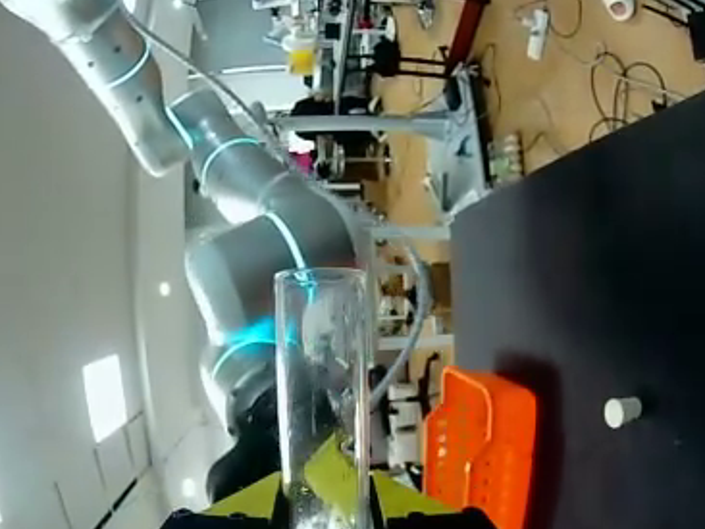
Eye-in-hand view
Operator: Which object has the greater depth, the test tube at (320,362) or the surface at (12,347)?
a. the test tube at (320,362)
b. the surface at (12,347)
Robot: b. the surface at (12,347)
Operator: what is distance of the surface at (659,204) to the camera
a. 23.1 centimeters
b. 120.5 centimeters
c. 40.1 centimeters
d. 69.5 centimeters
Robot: a. 23.1 centimeters
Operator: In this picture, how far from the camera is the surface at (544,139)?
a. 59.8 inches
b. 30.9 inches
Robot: a. 59.8 inches
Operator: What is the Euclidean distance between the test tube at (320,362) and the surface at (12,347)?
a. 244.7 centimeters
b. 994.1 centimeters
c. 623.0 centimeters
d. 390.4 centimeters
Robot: a. 244.7 centimeters
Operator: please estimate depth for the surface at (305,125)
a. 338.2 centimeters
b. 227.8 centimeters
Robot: b. 227.8 centimeters
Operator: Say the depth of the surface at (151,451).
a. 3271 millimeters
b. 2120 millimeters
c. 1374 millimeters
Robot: a. 3271 millimeters
